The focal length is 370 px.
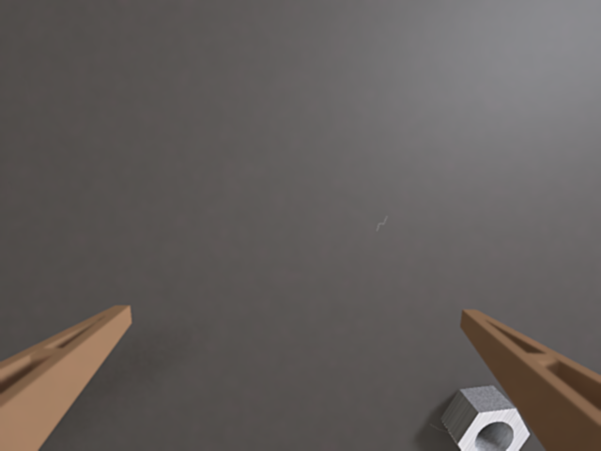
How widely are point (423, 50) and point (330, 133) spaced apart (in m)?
0.059

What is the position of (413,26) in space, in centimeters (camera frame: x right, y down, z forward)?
(5.3, -9.4, 17.4)

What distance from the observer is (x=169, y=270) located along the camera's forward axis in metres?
0.186

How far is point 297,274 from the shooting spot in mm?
195

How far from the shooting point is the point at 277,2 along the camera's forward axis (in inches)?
6.47

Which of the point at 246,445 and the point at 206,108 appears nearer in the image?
the point at 206,108

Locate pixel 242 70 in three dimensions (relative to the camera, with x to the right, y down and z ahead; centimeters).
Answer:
(-2.6, -7.1, 16.9)

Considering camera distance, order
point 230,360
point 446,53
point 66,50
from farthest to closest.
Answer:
1. point 230,360
2. point 446,53
3. point 66,50

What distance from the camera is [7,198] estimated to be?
168 mm

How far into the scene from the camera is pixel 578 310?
0.224m

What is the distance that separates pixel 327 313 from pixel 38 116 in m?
0.167

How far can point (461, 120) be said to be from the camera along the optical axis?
0.616 feet

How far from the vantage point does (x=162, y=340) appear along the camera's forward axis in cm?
19.4

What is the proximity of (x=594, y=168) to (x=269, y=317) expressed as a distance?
0.645 ft

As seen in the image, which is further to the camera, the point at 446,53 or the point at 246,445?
the point at 246,445

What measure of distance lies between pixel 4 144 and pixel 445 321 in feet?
0.785

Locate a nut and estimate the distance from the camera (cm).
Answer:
(481, 412), 20.6 cm

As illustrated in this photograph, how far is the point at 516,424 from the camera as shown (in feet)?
0.694
